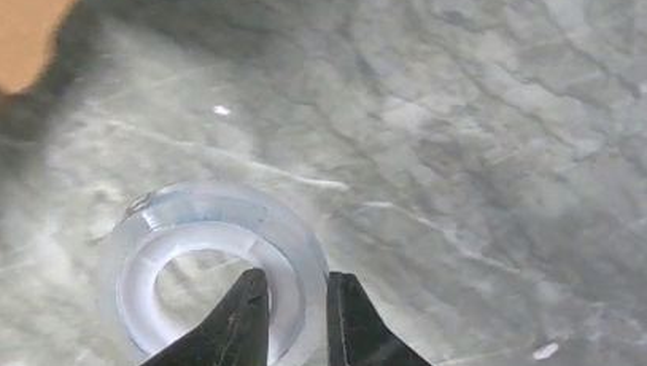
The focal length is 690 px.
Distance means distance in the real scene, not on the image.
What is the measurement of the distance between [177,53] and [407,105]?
75 millimetres

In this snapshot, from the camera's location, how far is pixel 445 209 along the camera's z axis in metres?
0.22

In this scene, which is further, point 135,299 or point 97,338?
point 97,338

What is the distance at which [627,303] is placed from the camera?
0.21 meters

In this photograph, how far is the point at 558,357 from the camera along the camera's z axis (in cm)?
21.9

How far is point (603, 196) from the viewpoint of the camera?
210 millimetres

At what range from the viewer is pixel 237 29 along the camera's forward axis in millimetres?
217

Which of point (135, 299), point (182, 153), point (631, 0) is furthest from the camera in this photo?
point (182, 153)

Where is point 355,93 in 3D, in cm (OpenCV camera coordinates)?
(1.0, -2.8, 21.5)

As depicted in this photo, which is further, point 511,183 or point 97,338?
point 97,338

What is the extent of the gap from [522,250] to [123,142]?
0.437ft

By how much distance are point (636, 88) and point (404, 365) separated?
149 millimetres

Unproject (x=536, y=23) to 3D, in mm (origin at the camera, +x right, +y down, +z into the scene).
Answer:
(63, -47, 205)

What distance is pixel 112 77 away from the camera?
0.737 ft

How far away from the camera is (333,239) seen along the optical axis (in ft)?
0.73

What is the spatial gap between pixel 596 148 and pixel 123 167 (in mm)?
150

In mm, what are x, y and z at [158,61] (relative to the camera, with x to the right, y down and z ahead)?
(-53, -39, 222)

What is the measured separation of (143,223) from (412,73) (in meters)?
0.10

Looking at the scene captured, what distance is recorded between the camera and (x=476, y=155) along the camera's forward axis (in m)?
0.21

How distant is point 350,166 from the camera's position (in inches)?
8.61

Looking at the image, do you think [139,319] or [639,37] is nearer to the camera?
[139,319]

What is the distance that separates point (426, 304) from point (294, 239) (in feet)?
0.27

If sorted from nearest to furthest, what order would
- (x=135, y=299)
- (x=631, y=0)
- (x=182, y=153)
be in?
(x=135, y=299)
(x=631, y=0)
(x=182, y=153)
